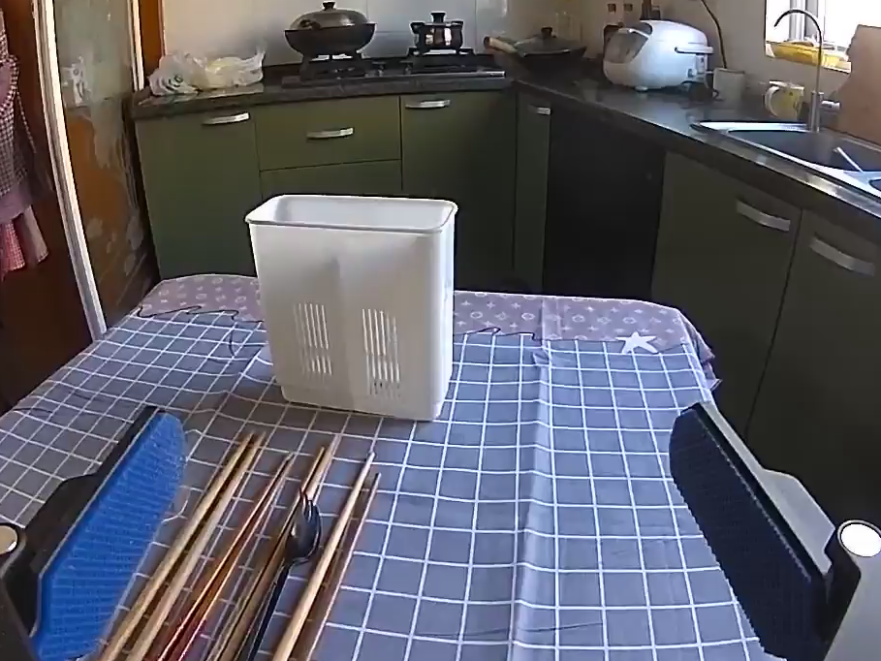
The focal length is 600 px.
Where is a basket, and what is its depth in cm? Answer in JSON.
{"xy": [352, 273], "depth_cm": 39.8}
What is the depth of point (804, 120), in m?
1.204
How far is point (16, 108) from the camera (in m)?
1.131
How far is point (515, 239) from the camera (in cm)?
215.3
